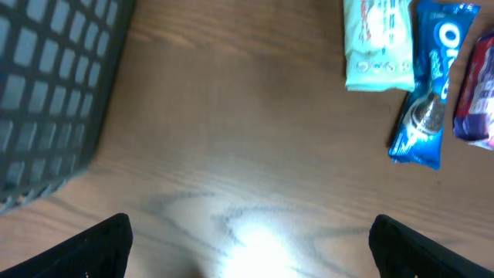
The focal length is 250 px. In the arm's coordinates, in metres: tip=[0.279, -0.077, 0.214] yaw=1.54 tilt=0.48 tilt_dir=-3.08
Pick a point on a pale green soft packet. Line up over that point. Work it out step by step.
Pale green soft packet: at (378, 20)
Spot straight below the gripper: (256, 169)
Gap right in the image ≈ 0.135 m
Gap up in the image ≈ 0.169 m
Image right, in the arm's axes = (cos(yaw), sin(yaw)) = (cos(1.54), sin(1.54)) = (0.031, 1.000)
Image up, in the arm's axes = (-sin(yaw), cos(yaw)) = (-1.000, 0.031)
Move = gap right · image right + gap up · image up = 0.135 · (0.031, 1.000) + 0.169 · (-1.000, 0.031) = (-0.165, 0.140) m
Goal = tip + move = (0.279, -0.077) + (-0.165, 0.140) = (0.114, 0.063) m
Distance to move = √((-0.165)² + 0.140²) = 0.216 m
Lined up already (within 0.02 m)? 0.216 ≥ 0.02, so no
